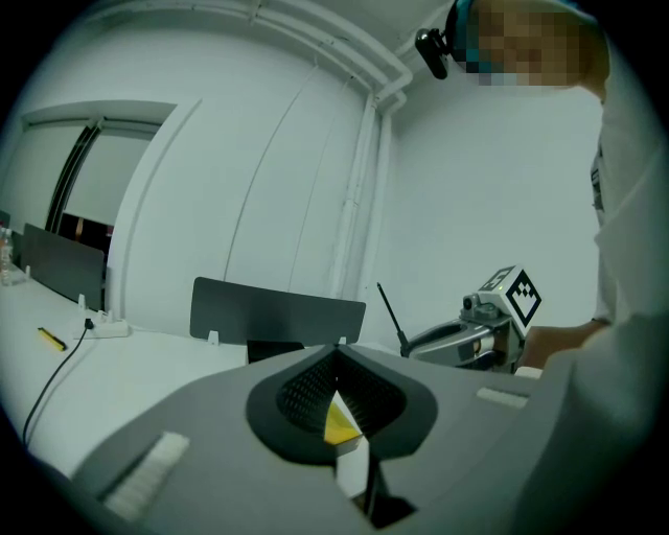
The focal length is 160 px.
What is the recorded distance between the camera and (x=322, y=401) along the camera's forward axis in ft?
0.25

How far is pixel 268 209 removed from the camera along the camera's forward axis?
70.0cm

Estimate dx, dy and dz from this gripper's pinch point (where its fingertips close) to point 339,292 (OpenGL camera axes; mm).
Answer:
(15, -80, -700)

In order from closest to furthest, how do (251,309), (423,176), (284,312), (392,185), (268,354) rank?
(268,354), (251,309), (284,312), (423,176), (392,185)

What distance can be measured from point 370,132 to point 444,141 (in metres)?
0.60

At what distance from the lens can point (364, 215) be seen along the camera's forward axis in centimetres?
100.9

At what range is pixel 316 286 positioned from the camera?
0.85 meters

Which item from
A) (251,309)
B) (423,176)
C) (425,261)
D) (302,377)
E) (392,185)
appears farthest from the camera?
(392,185)

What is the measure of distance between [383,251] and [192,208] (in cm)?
111.4

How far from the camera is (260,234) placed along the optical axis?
2.258ft

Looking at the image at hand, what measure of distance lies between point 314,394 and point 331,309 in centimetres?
69.3

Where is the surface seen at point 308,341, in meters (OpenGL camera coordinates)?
(-0.122, -0.352, -0.695)

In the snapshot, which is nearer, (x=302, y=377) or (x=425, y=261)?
(x=302, y=377)

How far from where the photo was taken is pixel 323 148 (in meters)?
0.84

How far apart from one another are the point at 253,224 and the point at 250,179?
0.737ft

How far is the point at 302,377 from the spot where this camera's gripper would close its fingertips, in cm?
5.2

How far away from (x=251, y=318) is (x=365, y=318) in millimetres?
777

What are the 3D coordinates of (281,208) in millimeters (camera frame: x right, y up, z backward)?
(-263, 288, -734)

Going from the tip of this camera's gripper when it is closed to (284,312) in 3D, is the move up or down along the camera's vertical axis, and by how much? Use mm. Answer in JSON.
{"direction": "down", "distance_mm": 143}

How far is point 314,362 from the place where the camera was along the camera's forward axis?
0.08m

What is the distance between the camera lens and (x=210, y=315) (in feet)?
1.58

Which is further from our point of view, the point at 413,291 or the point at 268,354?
the point at 413,291

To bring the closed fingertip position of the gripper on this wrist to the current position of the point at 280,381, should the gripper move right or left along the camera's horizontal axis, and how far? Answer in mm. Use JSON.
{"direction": "left", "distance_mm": 30}

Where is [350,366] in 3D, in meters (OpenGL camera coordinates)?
(0.009, -0.058, -0.082)

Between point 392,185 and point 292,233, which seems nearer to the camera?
point 292,233

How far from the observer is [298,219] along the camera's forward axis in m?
0.78

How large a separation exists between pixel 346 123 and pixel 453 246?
3.686 ft
